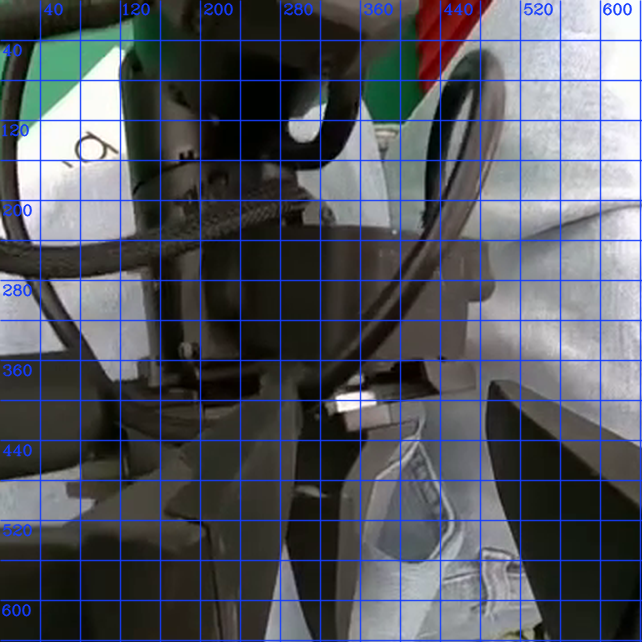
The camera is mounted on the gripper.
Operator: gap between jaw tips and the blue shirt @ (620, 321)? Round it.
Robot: ~7 in.
